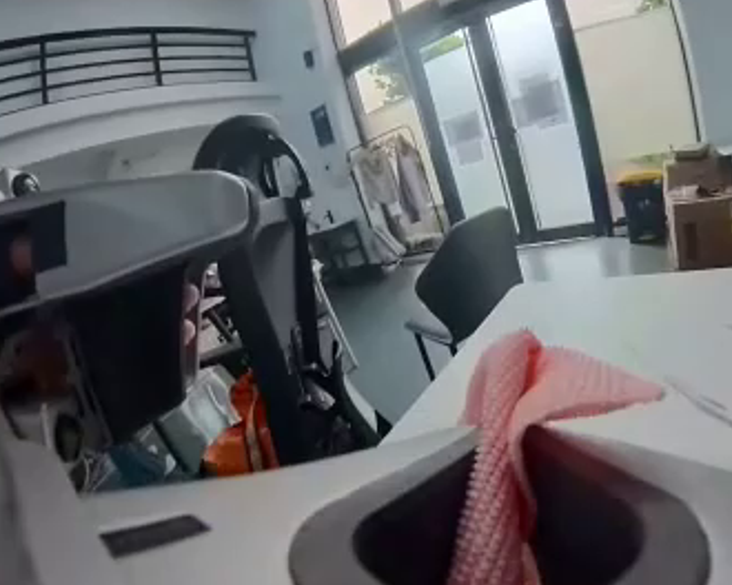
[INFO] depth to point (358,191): 402 cm.
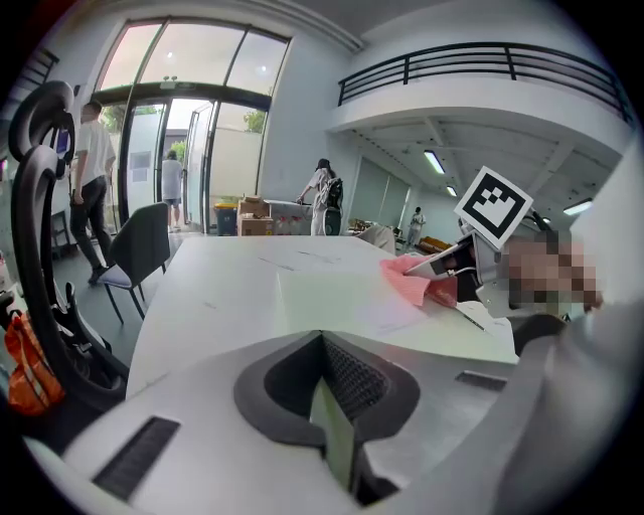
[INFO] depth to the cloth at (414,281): 22 cm.
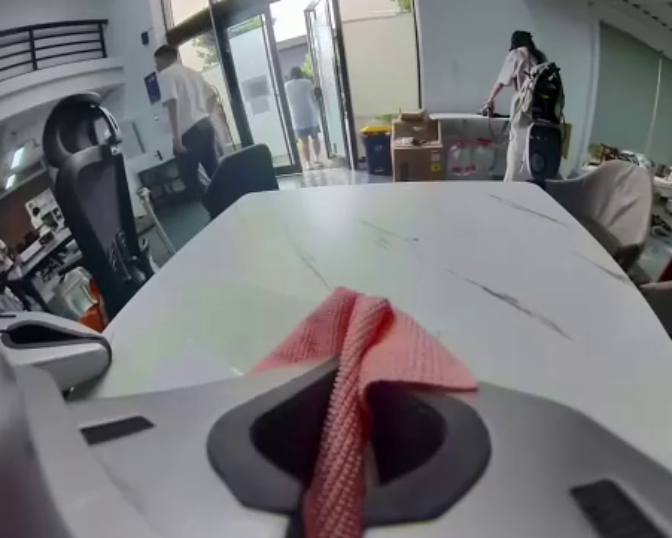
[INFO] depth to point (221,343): 22 cm.
